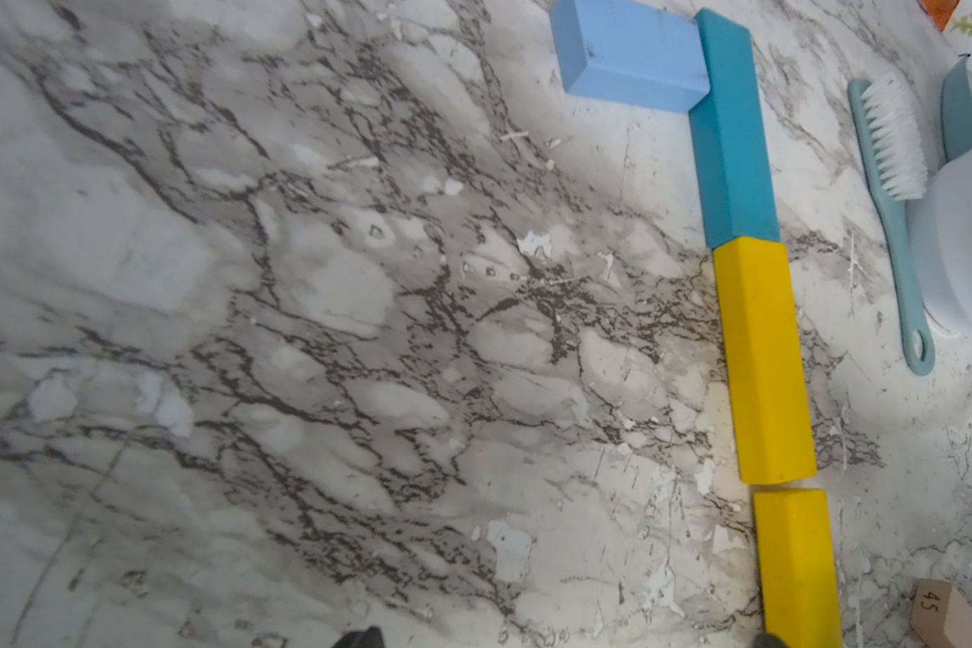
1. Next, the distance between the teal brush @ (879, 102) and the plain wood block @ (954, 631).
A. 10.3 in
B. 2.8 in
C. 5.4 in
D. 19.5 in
A
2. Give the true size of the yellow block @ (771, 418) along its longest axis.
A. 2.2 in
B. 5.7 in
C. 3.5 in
C
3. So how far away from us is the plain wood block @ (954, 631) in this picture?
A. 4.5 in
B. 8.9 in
B
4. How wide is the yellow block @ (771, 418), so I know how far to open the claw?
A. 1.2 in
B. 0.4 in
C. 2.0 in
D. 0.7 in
A
